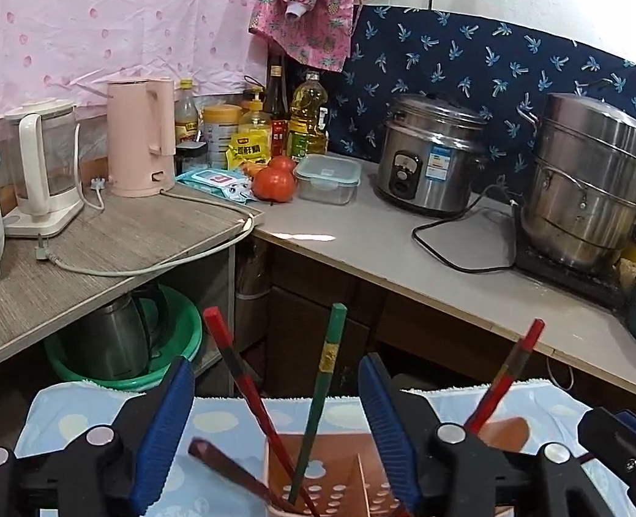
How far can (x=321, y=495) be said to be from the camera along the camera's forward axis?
249mm

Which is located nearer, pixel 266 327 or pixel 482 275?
pixel 482 275

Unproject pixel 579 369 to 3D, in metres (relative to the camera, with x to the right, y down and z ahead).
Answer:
(0.424, 0.171, 0.476)

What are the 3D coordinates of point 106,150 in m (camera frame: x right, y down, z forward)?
(-0.479, -0.252, 0.743)

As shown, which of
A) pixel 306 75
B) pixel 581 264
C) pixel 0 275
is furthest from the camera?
pixel 306 75

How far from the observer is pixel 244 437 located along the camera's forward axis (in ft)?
1.08

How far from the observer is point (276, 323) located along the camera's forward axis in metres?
0.96

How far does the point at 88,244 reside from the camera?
520mm

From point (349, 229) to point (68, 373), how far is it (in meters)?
0.61

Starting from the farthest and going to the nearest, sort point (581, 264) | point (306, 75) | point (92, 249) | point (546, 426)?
point (306, 75), point (581, 264), point (92, 249), point (546, 426)

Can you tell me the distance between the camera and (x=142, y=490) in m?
0.06

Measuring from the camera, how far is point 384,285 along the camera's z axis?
1.997 ft

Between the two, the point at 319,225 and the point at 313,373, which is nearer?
the point at 319,225

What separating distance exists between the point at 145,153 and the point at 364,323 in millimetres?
578

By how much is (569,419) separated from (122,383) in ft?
2.26

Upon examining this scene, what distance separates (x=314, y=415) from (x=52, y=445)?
28.2 cm

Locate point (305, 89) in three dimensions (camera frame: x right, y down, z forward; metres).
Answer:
(-0.023, -0.439, 0.910)

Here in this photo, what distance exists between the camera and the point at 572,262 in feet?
2.07

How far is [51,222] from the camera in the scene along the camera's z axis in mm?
516

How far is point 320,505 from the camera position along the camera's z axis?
0.843 feet

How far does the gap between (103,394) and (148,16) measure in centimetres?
80.2

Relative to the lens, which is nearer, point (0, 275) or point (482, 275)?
point (0, 275)

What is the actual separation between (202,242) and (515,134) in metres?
0.88
